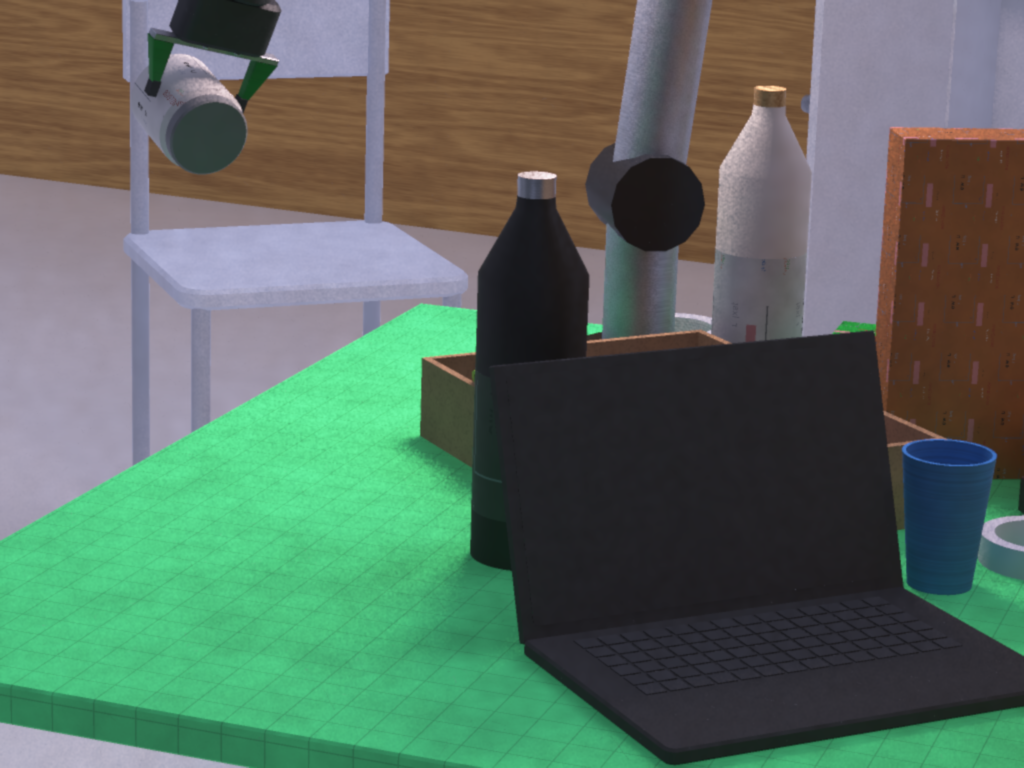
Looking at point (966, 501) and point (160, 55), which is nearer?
point (966, 501)

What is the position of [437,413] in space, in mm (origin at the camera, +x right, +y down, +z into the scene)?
(-68, 27, 2448)

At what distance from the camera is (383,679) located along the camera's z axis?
189.8 centimetres

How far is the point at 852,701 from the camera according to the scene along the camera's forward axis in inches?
72.97

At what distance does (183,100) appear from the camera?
249.1cm

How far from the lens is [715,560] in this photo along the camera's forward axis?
201.8cm

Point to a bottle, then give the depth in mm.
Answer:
(762, 228), 2538 mm

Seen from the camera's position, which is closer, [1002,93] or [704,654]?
[704,654]

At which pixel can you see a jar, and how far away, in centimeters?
(191, 116), 248.4 centimeters

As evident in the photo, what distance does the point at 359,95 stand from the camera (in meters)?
6.46

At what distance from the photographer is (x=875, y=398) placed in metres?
2.09

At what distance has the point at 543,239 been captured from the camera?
2.08 metres

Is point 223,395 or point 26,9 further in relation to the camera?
point 26,9

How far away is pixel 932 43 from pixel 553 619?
2148 mm

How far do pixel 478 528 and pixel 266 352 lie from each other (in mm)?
3183

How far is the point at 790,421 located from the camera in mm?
2055

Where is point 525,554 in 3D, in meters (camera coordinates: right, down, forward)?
(0.010, 0.124, 1.953)

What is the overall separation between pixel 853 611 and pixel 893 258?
0.44m

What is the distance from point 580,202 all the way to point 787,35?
64.9 cm
